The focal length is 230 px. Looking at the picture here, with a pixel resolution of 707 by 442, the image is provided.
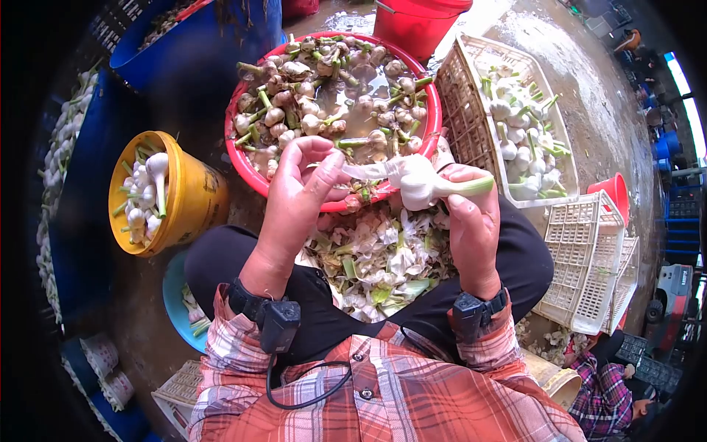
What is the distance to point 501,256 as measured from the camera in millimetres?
338

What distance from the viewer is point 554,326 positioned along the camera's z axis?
2.672 ft

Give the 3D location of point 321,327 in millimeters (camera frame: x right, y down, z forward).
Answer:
(-86, 175, 349)

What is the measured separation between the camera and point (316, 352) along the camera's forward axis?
0.340 metres

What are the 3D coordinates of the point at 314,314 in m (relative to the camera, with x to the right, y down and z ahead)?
(-0.094, 0.148, 0.342)

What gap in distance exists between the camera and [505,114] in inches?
17.53

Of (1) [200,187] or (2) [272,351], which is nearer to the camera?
(2) [272,351]

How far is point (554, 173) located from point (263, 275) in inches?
31.82

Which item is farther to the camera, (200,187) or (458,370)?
(200,187)

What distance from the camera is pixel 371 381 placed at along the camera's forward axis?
20.1 cm

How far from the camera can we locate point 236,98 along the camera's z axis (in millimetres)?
502

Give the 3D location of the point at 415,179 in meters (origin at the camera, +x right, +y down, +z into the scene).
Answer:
(0.044, -0.045, 0.227)

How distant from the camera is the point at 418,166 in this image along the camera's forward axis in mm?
234

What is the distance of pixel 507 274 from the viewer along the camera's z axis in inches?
12.22

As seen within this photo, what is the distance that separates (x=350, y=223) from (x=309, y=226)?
0.419 m

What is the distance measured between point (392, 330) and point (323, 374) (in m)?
0.192

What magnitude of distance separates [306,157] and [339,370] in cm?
26.9

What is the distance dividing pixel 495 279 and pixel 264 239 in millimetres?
271

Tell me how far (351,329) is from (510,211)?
387 millimetres

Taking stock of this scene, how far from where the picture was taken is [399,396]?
0.175 metres

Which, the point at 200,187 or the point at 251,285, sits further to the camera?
the point at 200,187
